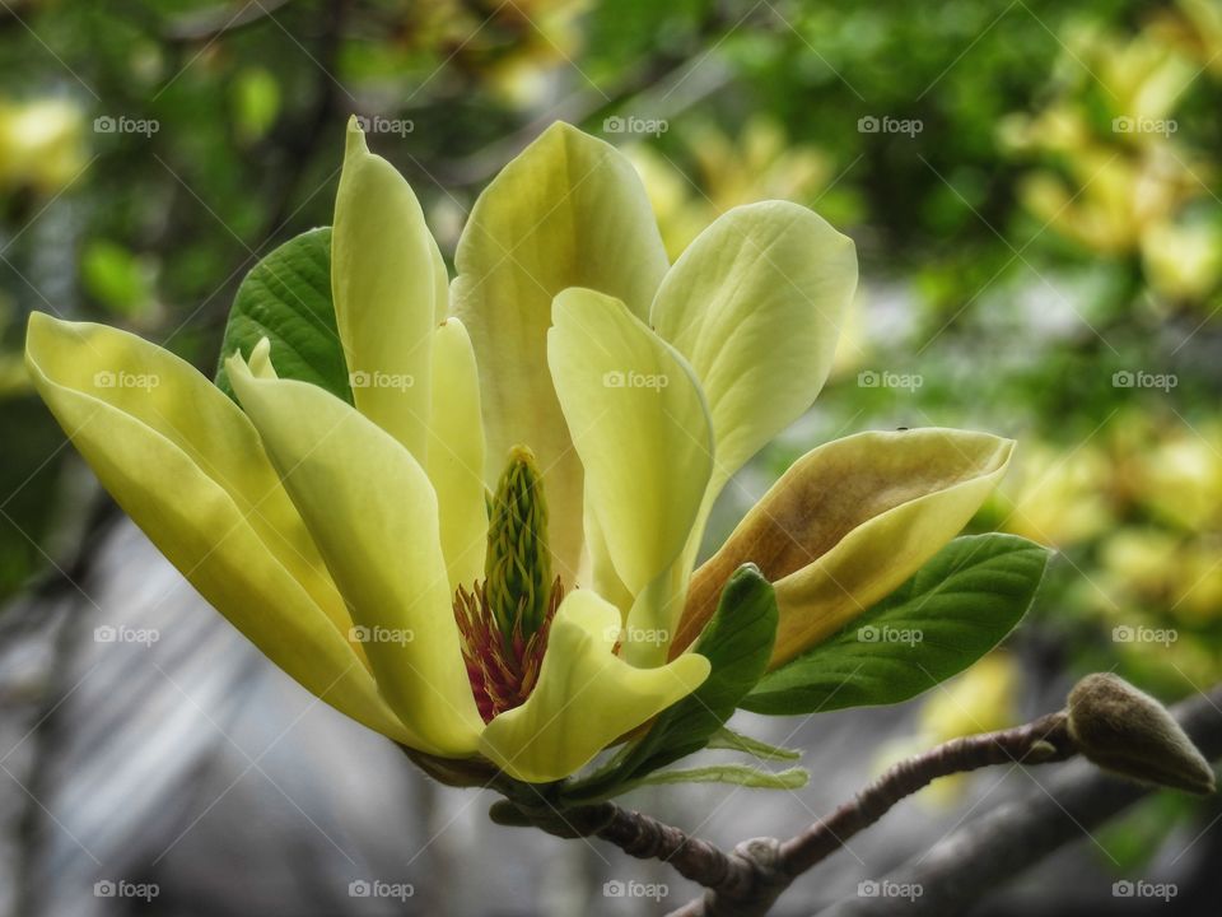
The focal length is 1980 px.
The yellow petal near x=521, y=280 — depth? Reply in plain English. Seen from the camera, the yellow petal near x=521, y=280 lies at a depth of 268mm.
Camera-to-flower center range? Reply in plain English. From where the picture was taken, the flower center is about 260mm away.
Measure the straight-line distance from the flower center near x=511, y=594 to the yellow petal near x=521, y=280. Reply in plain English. Measured in 3D, the distance from the flower center near x=511, y=594 to the yellow petal near x=521, y=280 is 43mm.
